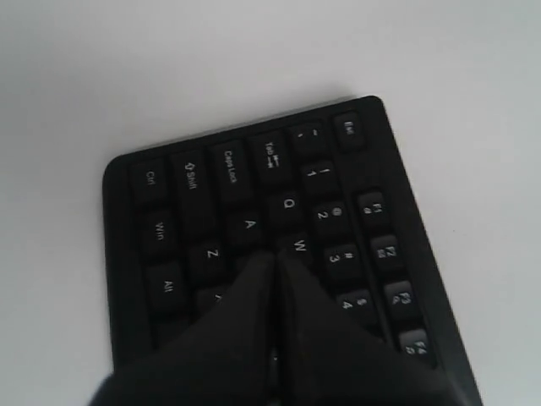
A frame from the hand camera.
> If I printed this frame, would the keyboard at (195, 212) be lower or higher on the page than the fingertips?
Higher.
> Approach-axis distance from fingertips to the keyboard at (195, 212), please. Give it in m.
0.071 metres.
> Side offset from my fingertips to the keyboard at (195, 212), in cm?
Left 3.4 centimetres.
